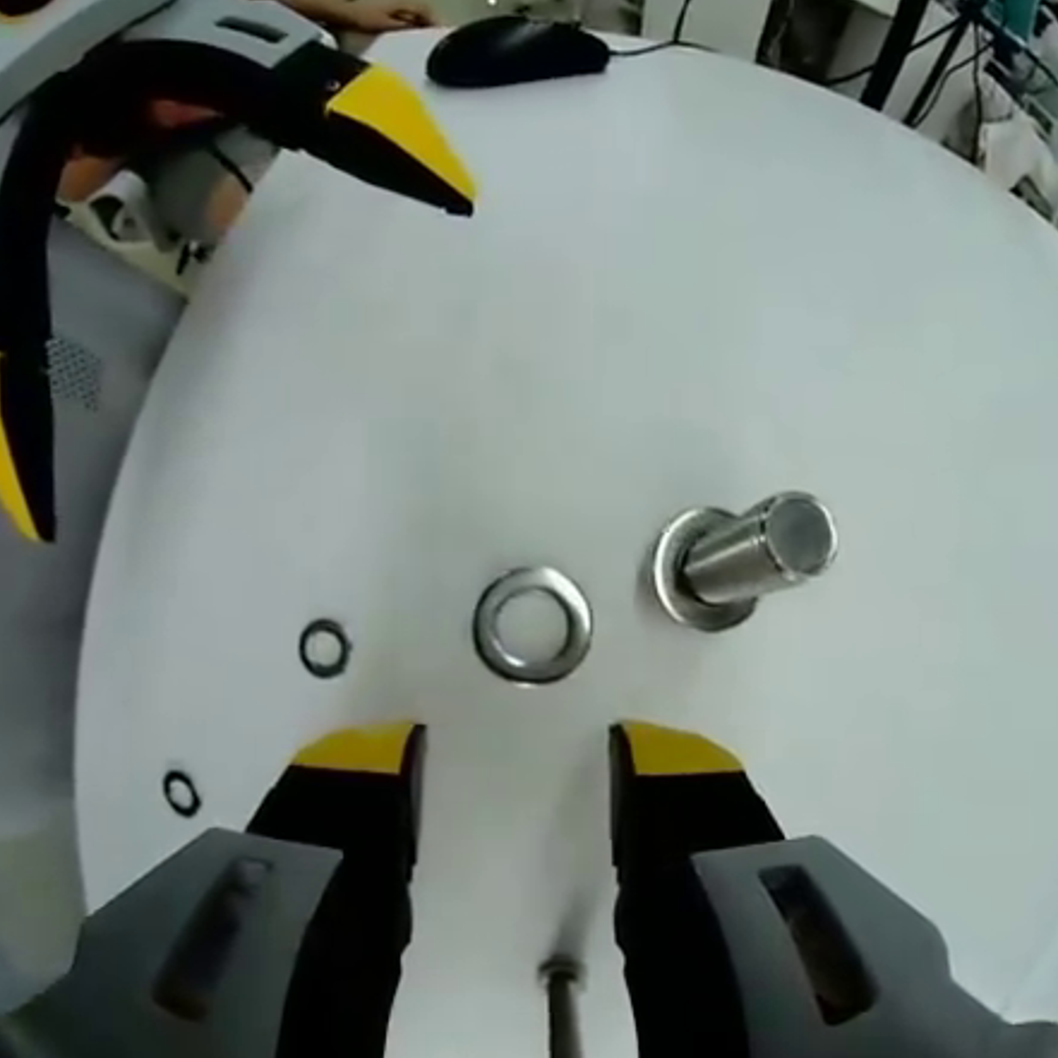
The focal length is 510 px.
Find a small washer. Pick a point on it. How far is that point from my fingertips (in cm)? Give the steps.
Where the fingertips would meet: at (511, 737), depth ≈ 12.5 cm
Small washer: at (529, 668), depth ≈ 14.4 cm
Ahead = object depth - fingertip depth = 14.4 - 12.5 = 1.9 cm
Right of the fingertips ≈ 0.6 cm
Down from the fingertips ≈ -1.4 cm
Distance = √(ahead² + right² + down²) = √(1.9² + 0.6² + (-1.4)²) = 2.4 cm
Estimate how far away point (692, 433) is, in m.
0.159
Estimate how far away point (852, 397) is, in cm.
15.9
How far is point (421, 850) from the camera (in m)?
0.131
